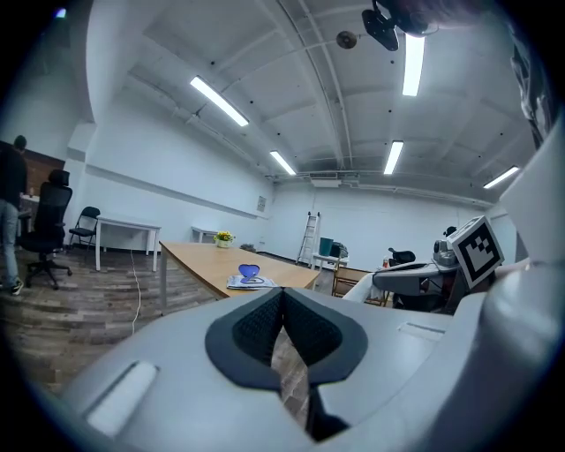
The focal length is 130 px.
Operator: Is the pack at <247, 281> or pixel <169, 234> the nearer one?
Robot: the pack at <247, 281>
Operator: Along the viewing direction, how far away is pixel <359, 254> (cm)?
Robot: roughly 358.0 cm
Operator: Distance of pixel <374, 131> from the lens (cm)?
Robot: roughly 230.8 cm
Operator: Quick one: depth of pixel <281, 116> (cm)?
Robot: roughly 230.8 cm
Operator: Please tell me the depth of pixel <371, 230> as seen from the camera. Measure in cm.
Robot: roughly 354.9 cm
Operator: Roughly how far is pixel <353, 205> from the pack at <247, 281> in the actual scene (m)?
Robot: roughly 4.282 m
